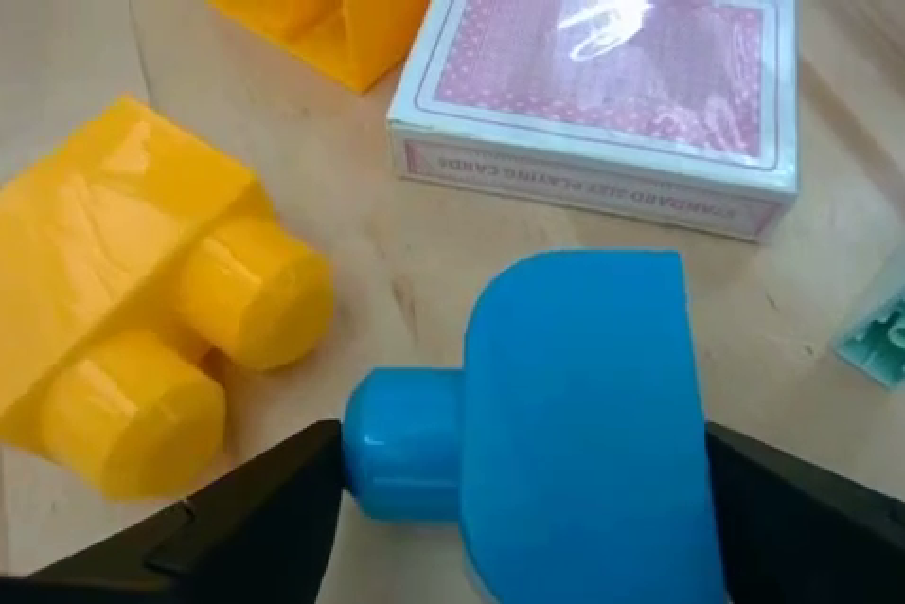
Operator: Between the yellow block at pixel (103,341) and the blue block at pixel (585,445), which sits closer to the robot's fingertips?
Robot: blue block
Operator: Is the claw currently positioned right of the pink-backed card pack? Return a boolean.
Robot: False
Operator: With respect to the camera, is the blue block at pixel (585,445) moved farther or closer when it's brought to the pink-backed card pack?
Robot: farther
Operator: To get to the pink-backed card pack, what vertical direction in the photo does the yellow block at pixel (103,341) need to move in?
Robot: up
